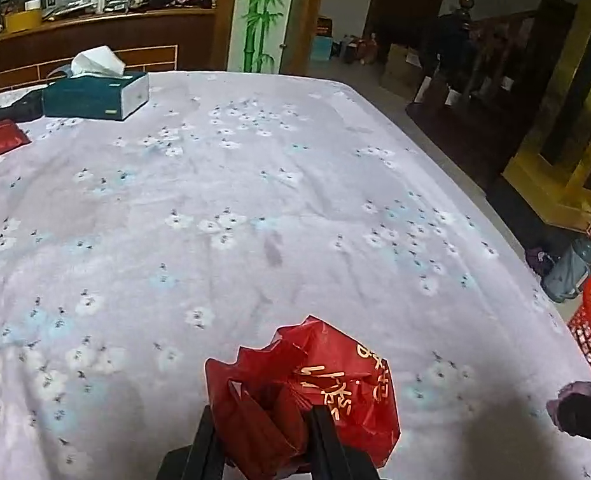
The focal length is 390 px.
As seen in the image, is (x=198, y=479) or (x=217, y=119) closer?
(x=198, y=479)

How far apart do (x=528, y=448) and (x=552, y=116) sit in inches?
83.01

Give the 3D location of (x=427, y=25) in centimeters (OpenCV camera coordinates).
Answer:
(111.2, -185.3, 281.2)

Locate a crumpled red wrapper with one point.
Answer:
(307, 394)

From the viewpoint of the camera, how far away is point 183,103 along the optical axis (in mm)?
571

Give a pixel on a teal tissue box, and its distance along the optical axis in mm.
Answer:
(95,93), 474 mm

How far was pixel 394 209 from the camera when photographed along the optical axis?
425 mm

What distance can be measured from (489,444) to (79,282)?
0.327 m

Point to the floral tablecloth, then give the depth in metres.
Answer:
(142, 248), 0.310 metres

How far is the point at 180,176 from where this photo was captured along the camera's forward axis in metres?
0.402

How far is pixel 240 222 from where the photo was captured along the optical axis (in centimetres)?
35.4

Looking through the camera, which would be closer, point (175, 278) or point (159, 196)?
point (175, 278)

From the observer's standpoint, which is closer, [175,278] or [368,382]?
[368,382]

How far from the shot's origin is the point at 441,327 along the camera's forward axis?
0.300 m

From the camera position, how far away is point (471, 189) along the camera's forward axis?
7.601 feet

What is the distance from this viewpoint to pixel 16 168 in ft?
1.255

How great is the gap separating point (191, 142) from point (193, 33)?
2.386ft

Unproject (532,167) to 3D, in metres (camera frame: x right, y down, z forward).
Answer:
(1.318, -0.465, 1.891)

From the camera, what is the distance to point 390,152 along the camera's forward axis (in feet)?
1.792

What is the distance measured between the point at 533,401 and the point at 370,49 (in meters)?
4.723
